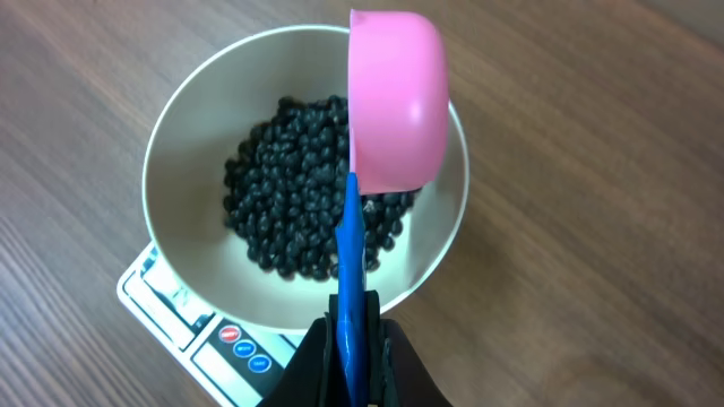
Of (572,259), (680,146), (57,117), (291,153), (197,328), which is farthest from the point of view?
(57,117)

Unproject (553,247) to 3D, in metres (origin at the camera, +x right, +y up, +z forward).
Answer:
(0.148, -0.033, 0.276)

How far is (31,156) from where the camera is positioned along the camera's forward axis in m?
0.308

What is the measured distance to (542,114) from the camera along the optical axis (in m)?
0.304

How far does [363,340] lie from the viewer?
3.21 inches

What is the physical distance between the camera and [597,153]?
0.295 metres

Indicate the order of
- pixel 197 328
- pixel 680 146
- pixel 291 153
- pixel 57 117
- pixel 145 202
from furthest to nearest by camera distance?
pixel 57 117, pixel 680 146, pixel 197 328, pixel 291 153, pixel 145 202

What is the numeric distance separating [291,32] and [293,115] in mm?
53

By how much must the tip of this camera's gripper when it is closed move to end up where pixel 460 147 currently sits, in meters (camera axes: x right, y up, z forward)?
(0.053, 0.063, 0.093)

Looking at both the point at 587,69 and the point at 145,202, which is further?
the point at 587,69

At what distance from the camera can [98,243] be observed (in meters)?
0.287

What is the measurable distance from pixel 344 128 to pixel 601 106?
226mm

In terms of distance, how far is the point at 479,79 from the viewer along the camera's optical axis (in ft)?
1.033

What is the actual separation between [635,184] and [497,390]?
0.192 m

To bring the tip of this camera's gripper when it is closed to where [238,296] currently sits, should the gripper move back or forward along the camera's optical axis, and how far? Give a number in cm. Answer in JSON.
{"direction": "forward", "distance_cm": 10.0}

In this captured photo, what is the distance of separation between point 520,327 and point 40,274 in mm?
366

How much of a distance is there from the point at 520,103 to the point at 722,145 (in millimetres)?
161

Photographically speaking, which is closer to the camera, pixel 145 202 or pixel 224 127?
pixel 145 202

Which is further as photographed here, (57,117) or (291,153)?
(57,117)

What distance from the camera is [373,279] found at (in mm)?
227

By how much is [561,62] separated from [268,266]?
0.974 feet

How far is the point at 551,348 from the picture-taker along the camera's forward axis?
25.8cm

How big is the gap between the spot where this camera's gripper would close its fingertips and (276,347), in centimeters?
16.9

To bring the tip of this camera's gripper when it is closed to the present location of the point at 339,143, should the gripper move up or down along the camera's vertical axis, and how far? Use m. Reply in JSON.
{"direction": "up", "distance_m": 0.072}

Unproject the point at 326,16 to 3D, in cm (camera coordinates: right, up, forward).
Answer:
(-2.9, 17.2, 33.6)

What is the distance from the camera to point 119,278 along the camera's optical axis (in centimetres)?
27.9

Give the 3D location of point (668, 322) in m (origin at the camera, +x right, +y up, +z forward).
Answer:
(0.222, -0.086, 0.260)
